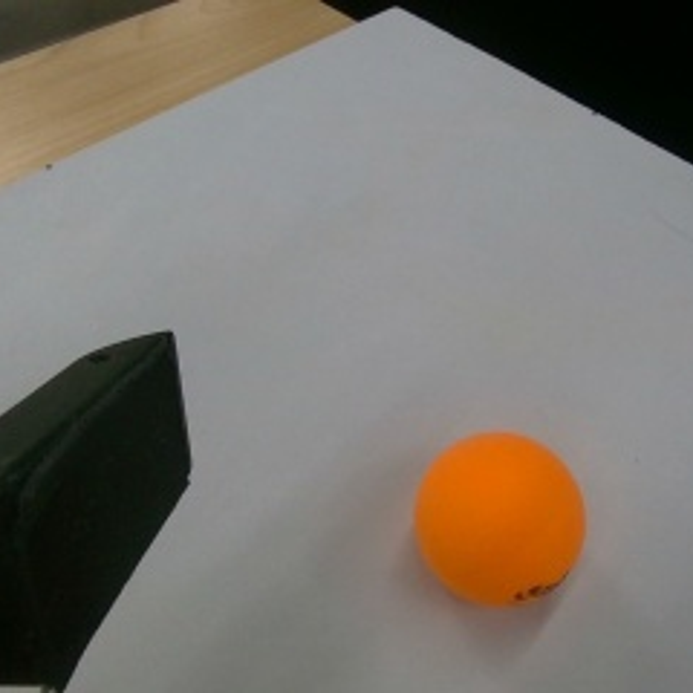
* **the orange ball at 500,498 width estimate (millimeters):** 38
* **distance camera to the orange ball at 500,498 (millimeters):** 136
